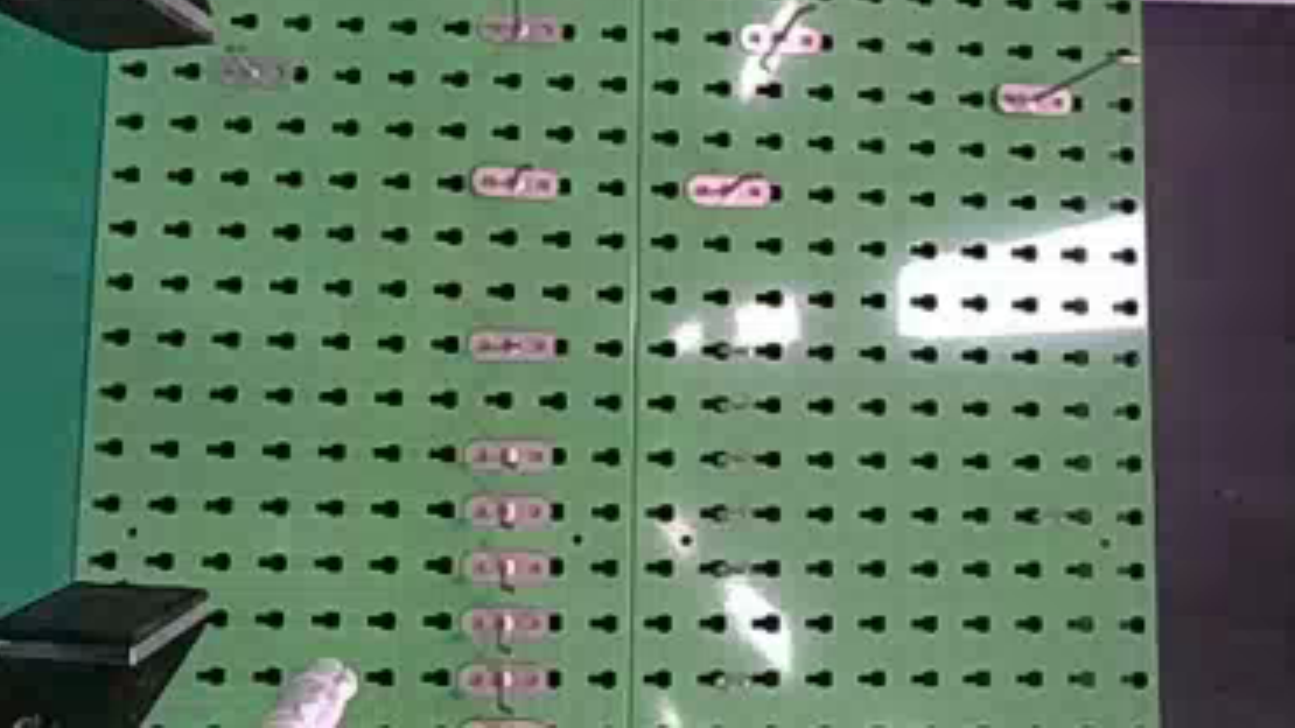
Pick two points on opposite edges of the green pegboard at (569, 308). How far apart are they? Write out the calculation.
True size ~ 99.3 cm
Opposite edges: (96, 308), (1142, 308)
Size in pixels = 1142 - 96 = 1046 px
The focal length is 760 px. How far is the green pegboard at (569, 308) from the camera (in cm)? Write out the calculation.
Distance from the camera = focal length * true size / size in pixels = 760 * 99.3 / 1046 = 72.1 cm
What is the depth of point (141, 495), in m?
0.675
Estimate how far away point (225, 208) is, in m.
0.696
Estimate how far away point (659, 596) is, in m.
0.689
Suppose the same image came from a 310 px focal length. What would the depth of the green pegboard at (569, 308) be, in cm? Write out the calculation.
Distance from the camera = focal length * true size / size in pixels = 310 * 99.3 / 1046 = 29.4 cm
